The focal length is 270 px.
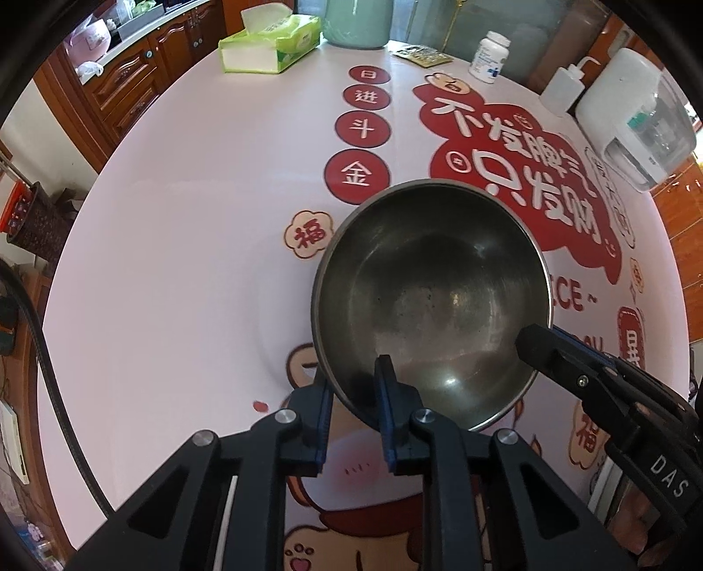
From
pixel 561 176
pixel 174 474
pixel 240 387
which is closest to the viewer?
pixel 174 474

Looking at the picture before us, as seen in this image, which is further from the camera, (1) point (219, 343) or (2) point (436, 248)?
(1) point (219, 343)

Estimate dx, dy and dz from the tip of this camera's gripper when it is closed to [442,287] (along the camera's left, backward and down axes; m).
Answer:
(-0.048, -0.003, -0.040)

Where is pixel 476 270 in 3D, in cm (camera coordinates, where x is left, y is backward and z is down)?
(-6.6, -12.9, -1.4)

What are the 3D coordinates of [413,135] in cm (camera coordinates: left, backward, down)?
(-6.4, -23.0, -16.3)

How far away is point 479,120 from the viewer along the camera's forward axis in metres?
0.257

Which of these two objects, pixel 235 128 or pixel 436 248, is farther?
pixel 235 128

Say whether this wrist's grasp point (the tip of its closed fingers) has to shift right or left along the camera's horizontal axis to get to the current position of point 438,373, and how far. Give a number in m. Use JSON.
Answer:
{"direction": "right", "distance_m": 0.046}

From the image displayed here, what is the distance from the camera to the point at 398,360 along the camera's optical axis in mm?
132

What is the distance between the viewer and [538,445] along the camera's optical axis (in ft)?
0.509

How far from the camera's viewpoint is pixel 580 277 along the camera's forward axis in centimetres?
20.5

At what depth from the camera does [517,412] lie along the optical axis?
163mm

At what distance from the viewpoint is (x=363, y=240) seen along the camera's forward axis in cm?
12.0

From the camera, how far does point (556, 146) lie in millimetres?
276

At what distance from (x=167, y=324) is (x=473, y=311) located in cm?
19.5

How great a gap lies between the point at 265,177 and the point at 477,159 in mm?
209

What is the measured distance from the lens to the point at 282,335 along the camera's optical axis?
0.540 ft

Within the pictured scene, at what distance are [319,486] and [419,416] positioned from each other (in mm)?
111

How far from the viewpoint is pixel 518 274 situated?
11.6 cm

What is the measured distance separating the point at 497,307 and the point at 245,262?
0.160 m

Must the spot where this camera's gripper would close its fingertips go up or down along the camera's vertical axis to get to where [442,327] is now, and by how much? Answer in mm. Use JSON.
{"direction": "up", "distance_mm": 19}

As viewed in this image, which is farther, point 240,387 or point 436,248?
point 240,387

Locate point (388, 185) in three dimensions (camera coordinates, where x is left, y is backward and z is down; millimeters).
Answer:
(-32, -206, -92)

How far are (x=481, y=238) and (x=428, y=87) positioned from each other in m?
0.293

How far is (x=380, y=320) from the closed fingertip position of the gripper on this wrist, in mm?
28

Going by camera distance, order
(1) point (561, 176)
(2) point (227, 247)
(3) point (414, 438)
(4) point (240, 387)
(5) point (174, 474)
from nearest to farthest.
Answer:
(5) point (174, 474) → (3) point (414, 438) → (4) point (240, 387) → (2) point (227, 247) → (1) point (561, 176)

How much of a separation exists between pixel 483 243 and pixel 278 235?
5.28 inches
